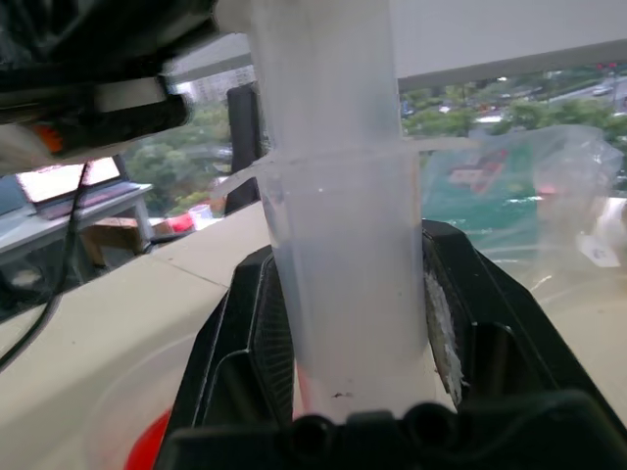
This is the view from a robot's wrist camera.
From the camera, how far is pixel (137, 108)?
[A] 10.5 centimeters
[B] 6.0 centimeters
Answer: A
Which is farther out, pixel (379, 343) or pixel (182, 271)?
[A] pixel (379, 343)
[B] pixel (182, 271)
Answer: B
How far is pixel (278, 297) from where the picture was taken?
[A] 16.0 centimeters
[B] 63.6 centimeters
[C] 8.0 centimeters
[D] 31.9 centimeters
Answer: C
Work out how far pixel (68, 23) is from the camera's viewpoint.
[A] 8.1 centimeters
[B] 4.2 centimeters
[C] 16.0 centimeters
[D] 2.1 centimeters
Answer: A
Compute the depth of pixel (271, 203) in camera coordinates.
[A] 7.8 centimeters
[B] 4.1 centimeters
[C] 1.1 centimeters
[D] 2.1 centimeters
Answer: A
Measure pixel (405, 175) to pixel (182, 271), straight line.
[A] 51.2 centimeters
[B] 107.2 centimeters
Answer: A
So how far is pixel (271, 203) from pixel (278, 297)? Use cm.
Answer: 2.0 centimeters
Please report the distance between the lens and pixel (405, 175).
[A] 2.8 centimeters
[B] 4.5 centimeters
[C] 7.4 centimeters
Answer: C
